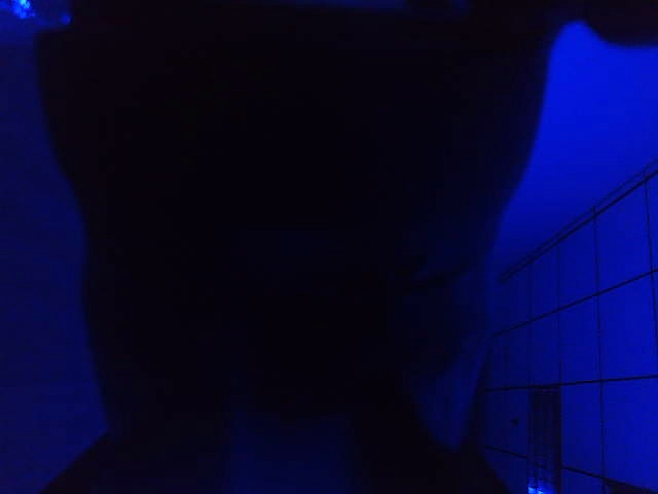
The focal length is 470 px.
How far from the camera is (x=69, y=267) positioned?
0.486 m

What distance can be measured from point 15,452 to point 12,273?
170 mm

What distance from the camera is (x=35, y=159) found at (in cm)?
41.7

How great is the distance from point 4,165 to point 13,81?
6.8cm

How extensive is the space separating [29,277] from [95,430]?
0.248m

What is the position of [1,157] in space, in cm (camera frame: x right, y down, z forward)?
(-26.7, -7.0, 37.6)

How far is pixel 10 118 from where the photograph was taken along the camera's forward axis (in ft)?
1.251

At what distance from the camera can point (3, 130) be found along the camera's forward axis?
0.375 meters

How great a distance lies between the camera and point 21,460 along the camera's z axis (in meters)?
0.438

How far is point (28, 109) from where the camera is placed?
40.1 cm

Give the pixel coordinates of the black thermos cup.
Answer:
(279, 227)

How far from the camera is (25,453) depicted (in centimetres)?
44.3

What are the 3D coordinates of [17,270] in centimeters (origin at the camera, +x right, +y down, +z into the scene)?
(-27.6, 2.1, 40.9)

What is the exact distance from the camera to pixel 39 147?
0.421 metres
